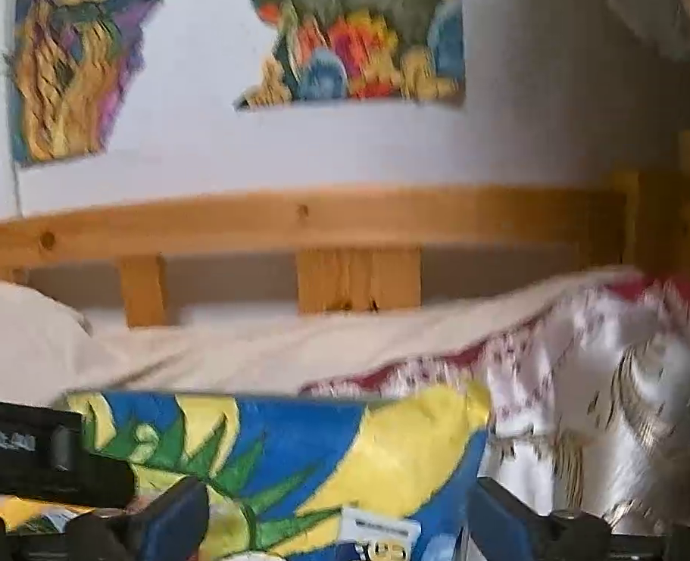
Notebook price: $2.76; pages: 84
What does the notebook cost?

The notebook costs $2.76.

Work out how far point x=579, y=33 is from the wall @ x=199, y=69. I need it in meters.

0.397

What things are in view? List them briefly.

Wall pictures, wooden rail, pale bedding, shiny patterned fabric, blue and yellow fruit-print item, dark gripper parts

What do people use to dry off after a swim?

A towel

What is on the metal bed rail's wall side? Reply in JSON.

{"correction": "the rail is wooden, not metal", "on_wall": "colourful pictures"}

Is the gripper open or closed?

It looks open

